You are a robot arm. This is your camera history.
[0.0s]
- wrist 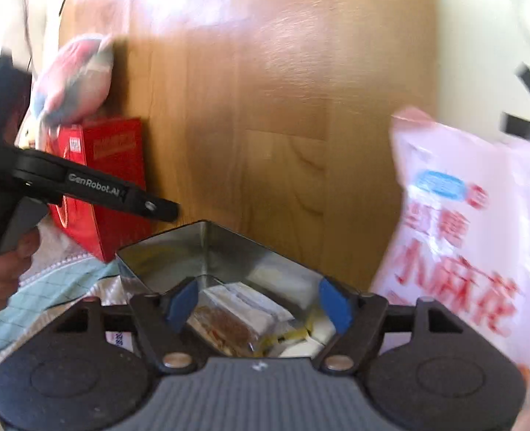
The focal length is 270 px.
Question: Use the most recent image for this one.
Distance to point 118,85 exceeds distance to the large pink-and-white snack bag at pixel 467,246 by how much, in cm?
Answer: 23.8 centimetres

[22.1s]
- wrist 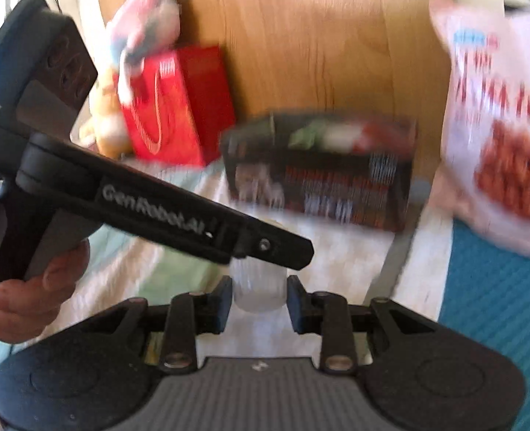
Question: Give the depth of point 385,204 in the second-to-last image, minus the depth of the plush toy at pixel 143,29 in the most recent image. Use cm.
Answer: -7.6 centimetres

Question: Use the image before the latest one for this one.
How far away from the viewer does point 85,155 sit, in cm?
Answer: 29.0 centimetres

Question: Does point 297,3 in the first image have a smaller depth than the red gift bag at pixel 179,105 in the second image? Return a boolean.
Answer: true

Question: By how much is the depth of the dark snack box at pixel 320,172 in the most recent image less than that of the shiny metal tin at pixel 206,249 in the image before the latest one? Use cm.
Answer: 8.3 centimetres

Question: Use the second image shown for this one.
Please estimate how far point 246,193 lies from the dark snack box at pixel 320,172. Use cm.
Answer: 9.7 centimetres

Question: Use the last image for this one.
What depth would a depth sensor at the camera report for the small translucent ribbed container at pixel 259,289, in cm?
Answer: 12.4 centimetres

